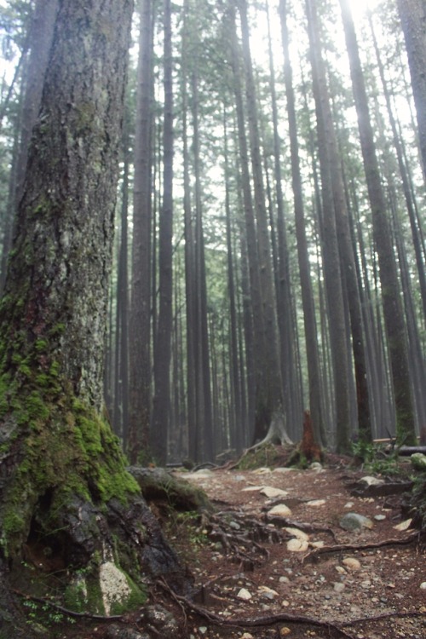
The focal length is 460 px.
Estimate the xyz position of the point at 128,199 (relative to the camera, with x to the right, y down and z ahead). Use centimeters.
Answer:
(-315, -445, 1730)

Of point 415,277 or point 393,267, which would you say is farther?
point 415,277

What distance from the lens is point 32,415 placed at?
7.95 ft

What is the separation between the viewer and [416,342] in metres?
21.7

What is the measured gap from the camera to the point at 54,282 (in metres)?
2.70

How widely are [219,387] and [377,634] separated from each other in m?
30.5

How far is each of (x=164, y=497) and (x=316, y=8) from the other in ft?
46.0

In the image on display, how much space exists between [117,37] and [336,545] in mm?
4204

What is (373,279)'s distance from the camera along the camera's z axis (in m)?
24.9

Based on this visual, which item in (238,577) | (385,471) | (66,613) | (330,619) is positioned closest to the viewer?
(66,613)

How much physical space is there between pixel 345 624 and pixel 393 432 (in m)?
23.7

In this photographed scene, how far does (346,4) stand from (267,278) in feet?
20.8

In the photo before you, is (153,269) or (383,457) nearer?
(383,457)

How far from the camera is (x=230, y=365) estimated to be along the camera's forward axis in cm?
2359

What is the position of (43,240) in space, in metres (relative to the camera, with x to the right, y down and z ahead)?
(-1.00, -0.46, 2.74)

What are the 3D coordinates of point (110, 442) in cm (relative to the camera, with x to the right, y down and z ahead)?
(-64, 77, 291)

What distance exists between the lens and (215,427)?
80.6 ft

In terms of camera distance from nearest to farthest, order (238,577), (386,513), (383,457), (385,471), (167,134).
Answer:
(238,577) → (386,513) → (385,471) → (383,457) → (167,134)

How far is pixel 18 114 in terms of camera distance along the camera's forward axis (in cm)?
1398

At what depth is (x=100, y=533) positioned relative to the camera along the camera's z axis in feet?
7.75

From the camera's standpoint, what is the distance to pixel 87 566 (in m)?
2.22

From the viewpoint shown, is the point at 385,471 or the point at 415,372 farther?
the point at 415,372

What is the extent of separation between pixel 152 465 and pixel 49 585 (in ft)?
19.1
